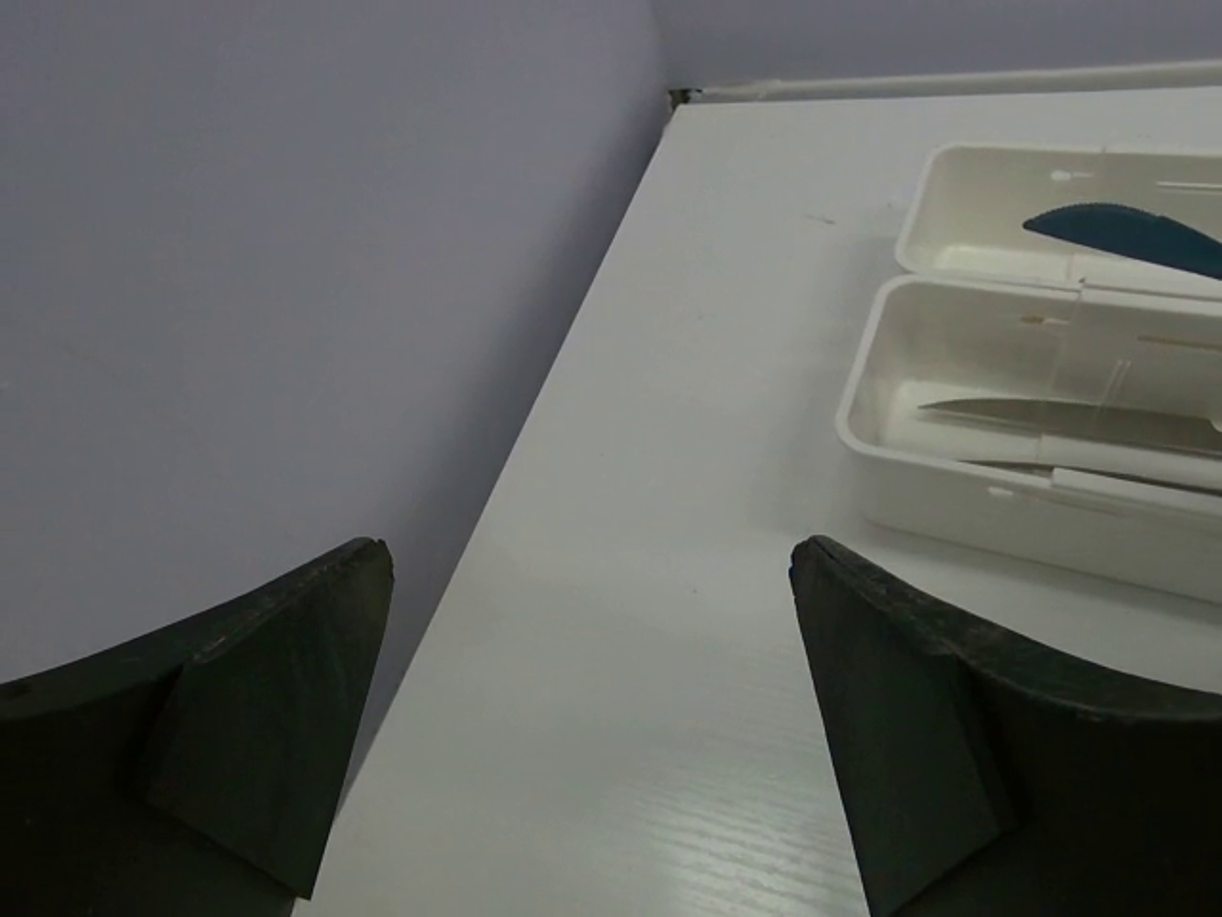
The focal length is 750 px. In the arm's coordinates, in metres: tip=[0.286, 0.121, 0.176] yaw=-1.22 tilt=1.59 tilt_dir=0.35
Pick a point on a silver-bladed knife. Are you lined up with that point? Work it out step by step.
Silver-bladed knife: pixel (1062, 419)
Where the gripper would land if lowered vertically: (703, 792)
Offset right in the image ≈ 0.169 m
Offset up in the image ≈ 0.139 m
Image right, in the arm's axes = (cos(yaw), sin(yaw)) = (cos(-1.22), sin(-1.22)) = (0.344, -0.939)
Image up, in the arm's axes = (-sin(yaw), cos(yaw)) = (0.939, 0.344)
Move = offset right · image right + offset up · image up = 0.169 · (0.344, -0.939) + 0.139 · (0.939, 0.344) = (0.189, -0.111) m
Target = tip + move = (0.286, 0.121) + (0.189, -0.111) = (0.475, 0.010) m
Distance to move = √(0.189² + (-0.111)²) = 0.219 m
Lined up (within 0.02 m)? 0.219 ≥ 0.02, so no
